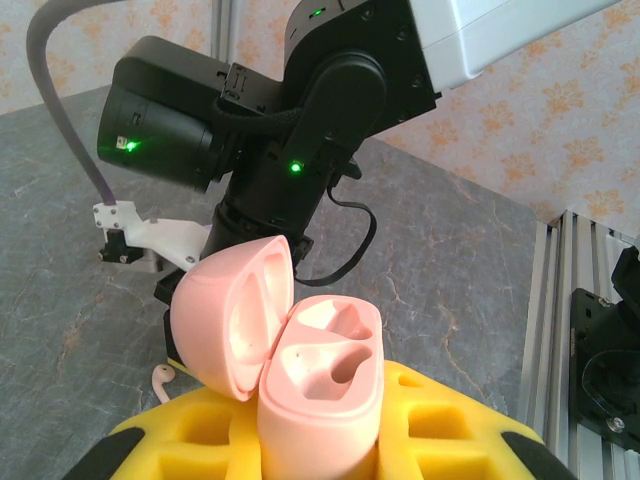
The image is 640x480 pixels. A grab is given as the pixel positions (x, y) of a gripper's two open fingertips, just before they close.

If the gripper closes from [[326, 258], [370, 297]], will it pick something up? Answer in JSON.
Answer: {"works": true}

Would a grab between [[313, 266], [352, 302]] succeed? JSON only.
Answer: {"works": true}

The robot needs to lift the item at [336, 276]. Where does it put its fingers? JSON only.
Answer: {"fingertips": [[338, 259], [366, 285]]}

